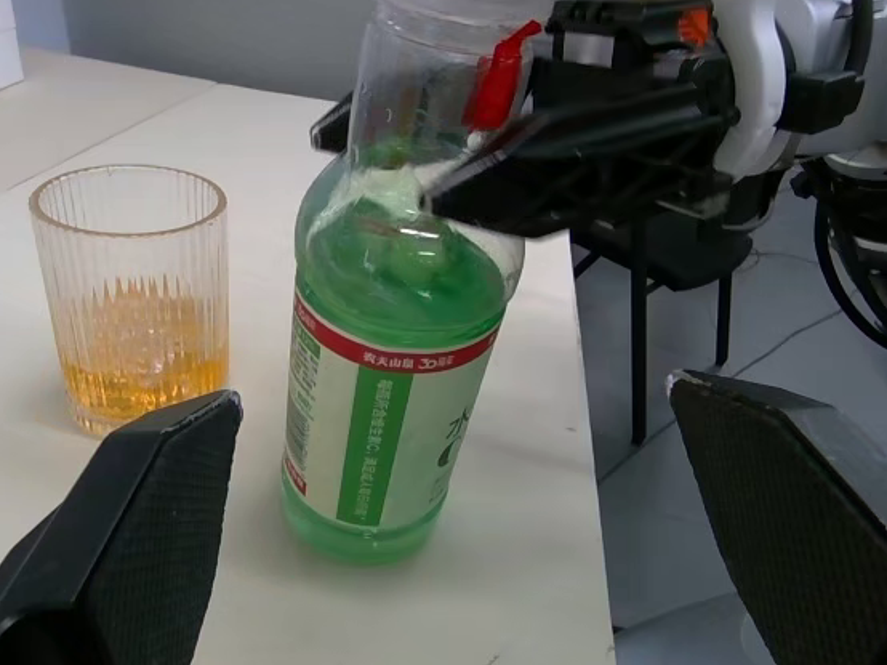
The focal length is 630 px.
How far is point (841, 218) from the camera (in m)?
0.276
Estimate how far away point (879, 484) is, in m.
0.063
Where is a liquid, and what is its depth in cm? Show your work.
Pixel: (170, 367)
Endpoints: (64, 379), (218, 320)
Apparent size = sqrt((218 - 64)^2 + (379 - 320)^2) = 165 px
Real size: about 6.3 cm
Distance = focal length * real size / apparent size = 630 * 6.3 / 165 = 24.1 cm
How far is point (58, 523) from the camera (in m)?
0.062
